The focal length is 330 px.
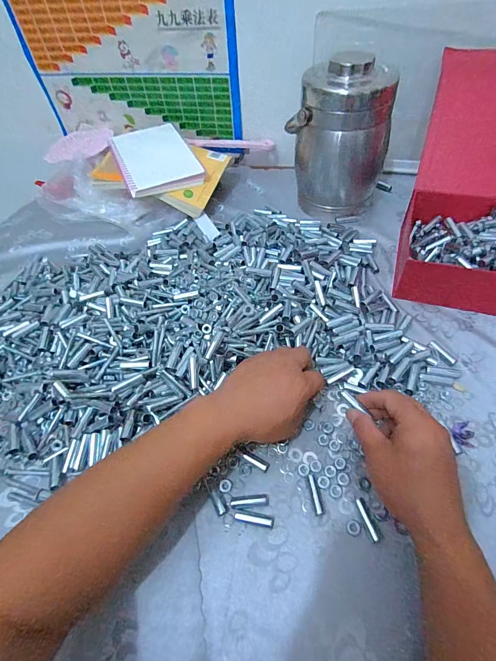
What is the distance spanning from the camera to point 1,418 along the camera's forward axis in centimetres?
44.3

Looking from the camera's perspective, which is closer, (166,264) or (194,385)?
(194,385)

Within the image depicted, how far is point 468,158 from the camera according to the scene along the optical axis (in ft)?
1.721

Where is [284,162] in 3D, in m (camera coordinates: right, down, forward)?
(0.087, -0.404, 0.791)

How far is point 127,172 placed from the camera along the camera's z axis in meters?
0.649

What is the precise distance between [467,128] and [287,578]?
0.662 meters

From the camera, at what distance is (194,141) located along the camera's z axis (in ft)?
2.455

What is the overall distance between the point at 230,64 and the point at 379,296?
0.559m

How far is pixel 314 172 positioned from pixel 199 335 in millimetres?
389

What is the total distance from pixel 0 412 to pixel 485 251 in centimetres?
70.5

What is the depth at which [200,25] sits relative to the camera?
620 millimetres

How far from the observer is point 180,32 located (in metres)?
0.633

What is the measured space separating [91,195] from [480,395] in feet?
2.482

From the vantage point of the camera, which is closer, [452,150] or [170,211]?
[452,150]

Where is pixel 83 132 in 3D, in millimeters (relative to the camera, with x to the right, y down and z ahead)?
(-406, -491, 814)

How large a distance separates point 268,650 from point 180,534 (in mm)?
122

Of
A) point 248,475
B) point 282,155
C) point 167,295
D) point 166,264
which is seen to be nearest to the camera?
point 248,475

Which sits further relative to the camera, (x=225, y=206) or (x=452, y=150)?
(x=225, y=206)

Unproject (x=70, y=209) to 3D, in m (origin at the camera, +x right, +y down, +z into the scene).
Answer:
(-0.368, -0.252, 0.688)

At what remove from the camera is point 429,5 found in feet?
1.858

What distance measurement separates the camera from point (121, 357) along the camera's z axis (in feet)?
1.494

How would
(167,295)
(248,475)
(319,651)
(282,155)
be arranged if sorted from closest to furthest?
(319,651) < (248,475) < (167,295) < (282,155)

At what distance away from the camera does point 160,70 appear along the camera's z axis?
0.688 m
